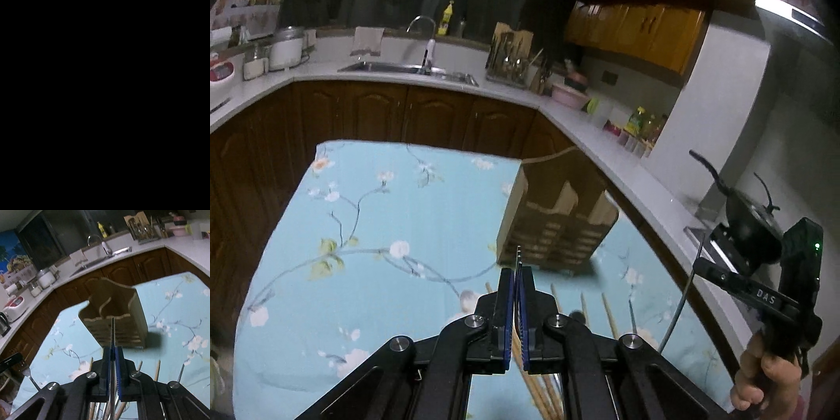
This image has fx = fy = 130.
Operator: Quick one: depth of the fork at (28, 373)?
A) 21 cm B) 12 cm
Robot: A
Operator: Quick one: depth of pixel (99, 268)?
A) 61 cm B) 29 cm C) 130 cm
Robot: C
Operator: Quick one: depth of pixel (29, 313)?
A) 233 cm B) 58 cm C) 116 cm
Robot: C
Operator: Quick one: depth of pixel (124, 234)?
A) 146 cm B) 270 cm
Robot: A
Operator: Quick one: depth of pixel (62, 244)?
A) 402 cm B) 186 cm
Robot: B
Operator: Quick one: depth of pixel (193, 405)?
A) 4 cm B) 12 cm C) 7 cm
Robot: A
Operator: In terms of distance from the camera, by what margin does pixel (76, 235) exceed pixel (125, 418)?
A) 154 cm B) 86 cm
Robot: A
